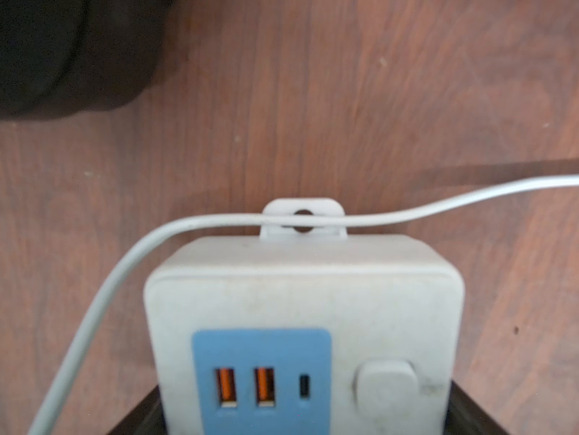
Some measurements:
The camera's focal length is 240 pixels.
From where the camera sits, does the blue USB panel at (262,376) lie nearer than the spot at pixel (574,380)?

Yes

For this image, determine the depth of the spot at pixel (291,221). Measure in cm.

About 7.3 centimeters from the camera.

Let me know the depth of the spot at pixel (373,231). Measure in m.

It's roughly 0.081 meters from the lens.

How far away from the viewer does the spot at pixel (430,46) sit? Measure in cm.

I'd estimate 6.7 centimeters.

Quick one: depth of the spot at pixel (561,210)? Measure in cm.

It's about 7.5 centimeters away.

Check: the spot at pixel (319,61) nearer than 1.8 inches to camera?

No

